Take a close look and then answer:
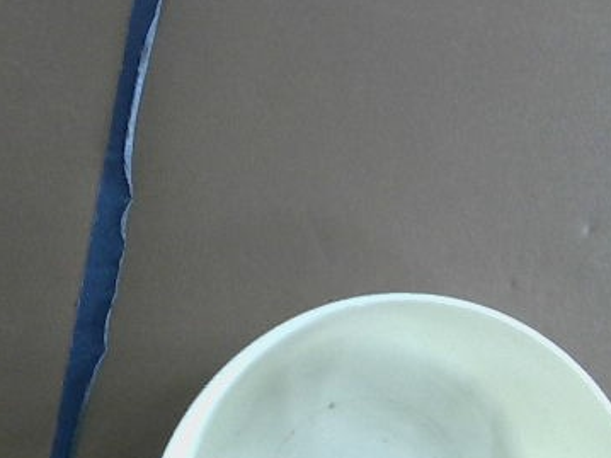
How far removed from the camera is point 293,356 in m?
0.216

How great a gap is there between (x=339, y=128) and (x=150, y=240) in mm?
66

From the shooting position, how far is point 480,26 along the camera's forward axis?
24.7cm

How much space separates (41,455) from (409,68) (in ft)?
0.512

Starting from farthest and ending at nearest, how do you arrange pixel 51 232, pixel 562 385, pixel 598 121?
pixel 598 121 → pixel 51 232 → pixel 562 385

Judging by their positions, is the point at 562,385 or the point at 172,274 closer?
the point at 562,385

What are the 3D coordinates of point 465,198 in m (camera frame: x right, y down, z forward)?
(0.049, -0.009, 0.242)

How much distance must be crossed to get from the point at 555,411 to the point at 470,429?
0.025 meters

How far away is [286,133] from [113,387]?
0.089m

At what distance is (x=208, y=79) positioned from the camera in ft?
0.774

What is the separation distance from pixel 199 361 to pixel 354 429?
0.048 metres

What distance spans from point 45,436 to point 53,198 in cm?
6.7

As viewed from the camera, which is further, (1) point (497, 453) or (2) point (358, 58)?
(2) point (358, 58)

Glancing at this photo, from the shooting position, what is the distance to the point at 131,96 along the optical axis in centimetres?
23.3

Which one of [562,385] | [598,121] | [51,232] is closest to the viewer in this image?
[562,385]

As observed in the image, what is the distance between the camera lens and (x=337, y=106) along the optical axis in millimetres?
240

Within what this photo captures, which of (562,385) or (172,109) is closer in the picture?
(562,385)

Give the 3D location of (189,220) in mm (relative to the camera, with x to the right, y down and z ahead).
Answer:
(-34, -3, 232)

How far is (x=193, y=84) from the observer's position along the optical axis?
23.5 centimetres

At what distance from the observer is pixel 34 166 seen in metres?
0.228

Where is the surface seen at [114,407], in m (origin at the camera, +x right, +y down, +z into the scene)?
(-0.054, 0.051, 0.225)

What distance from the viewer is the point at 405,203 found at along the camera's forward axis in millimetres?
240

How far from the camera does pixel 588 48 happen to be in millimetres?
251
